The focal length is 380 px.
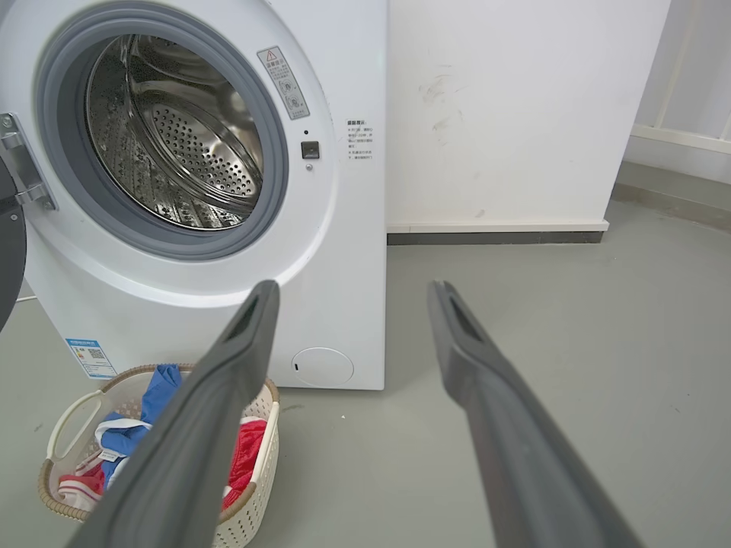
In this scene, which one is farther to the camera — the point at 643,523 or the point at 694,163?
the point at 694,163

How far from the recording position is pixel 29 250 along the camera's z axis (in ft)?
1.848

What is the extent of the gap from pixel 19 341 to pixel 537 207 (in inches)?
57.25

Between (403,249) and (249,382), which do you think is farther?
(403,249)

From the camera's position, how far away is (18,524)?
539 millimetres

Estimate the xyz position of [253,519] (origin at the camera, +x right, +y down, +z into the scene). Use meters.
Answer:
(-0.151, 0.328, 0.493)

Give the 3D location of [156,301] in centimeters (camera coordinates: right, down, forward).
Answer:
(-35.0, 4.6, 61.0)

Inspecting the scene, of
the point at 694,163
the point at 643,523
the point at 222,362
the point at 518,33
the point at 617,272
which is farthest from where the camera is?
the point at 694,163

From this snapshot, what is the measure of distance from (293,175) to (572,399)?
65.5 cm

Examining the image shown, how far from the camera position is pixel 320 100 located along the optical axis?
439 mm

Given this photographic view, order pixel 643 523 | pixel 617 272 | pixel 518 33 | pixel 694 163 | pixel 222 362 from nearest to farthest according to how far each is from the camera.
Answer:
pixel 222 362 < pixel 643 523 < pixel 518 33 < pixel 617 272 < pixel 694 163

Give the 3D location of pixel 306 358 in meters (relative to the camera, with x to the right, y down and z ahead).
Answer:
(-0.108, 0.152, 0.674)

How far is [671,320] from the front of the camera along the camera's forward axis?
0.894 meters

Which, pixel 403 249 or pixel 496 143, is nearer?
pixel 496 143

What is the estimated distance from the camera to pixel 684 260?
108.7 cm

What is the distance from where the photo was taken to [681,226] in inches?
49.11

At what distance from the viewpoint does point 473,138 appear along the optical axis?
3.351 ft

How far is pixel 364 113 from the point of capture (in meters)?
0.431

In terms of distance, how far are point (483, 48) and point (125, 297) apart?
943 mm

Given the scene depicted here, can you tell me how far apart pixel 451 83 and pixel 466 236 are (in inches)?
17.49

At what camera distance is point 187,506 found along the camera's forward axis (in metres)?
0.059

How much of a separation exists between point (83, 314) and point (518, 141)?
1081 mm

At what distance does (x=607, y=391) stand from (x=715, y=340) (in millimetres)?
326
